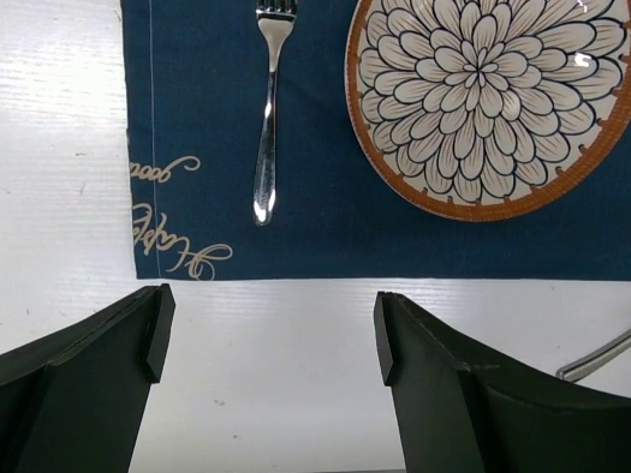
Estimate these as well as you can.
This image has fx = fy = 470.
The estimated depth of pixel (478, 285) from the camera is forty centimetres.
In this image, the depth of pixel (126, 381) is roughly twelve centimetres.
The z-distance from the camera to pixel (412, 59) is thirty-three centimetres.
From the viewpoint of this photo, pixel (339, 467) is forty-five centimetres away.
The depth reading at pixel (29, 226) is thirty-three centimetres.
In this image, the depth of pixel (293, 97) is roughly thirty-three centimetres.
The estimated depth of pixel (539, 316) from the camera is forty-two centimetres.
